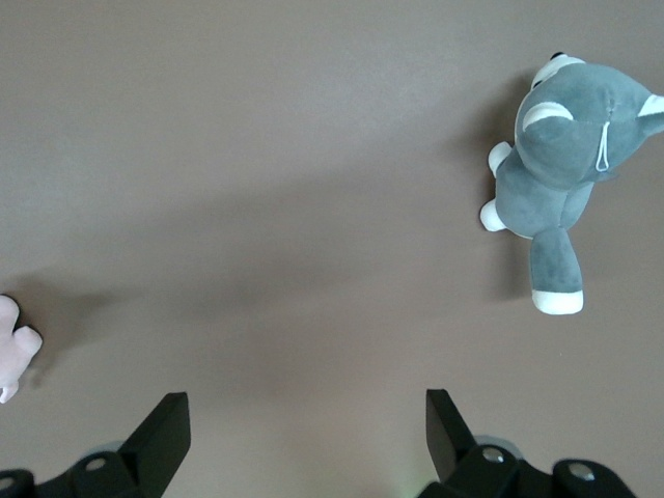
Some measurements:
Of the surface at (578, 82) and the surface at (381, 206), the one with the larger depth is the surface at (381, 206).
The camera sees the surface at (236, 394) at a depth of 59.6 centimeters.
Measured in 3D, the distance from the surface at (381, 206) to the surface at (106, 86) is 36.7 centimeters.
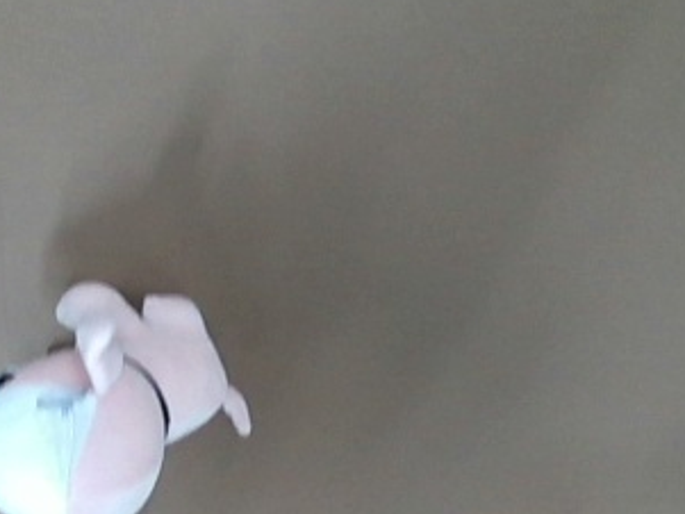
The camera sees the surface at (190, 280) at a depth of 57.8 centimeters.
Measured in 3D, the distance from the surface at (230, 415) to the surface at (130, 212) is 14.8 centimeters.
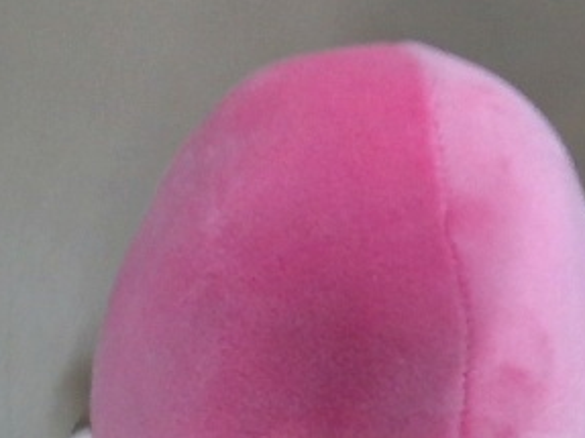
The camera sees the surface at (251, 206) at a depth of 16.6 centimeters.
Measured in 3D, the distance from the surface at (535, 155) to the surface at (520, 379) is 5.1 centimeters.
